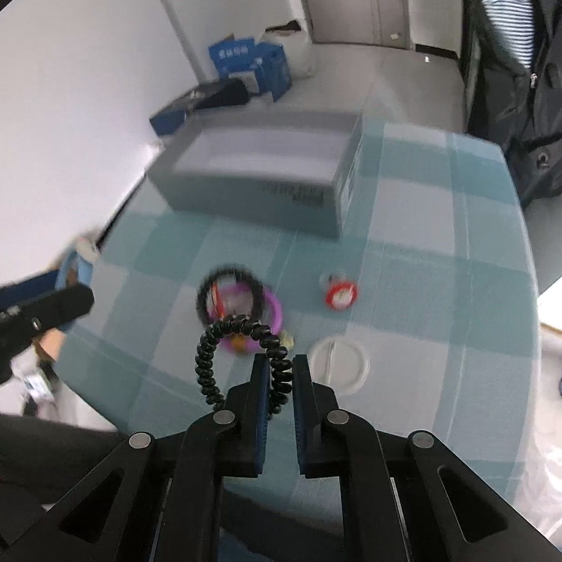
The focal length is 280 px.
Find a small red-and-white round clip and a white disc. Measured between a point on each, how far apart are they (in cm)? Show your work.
Small red-and-white round clip: pixel (341, 294), depth ~ 18.2 cm
White disc: pixel (339, 365), depth ~ 17.3 cm
Difference across the image ~ 4.6 cm
Depth difference = 18.2 - 17.3 = 0.9 cm
Distance = sqrt(difference across the image**2 + depth difference**2) = sqrt(4.6**2 + 0.9**2) = 4.7 cm
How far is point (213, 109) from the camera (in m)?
0.835
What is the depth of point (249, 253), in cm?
22.8
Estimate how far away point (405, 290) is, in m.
0.184
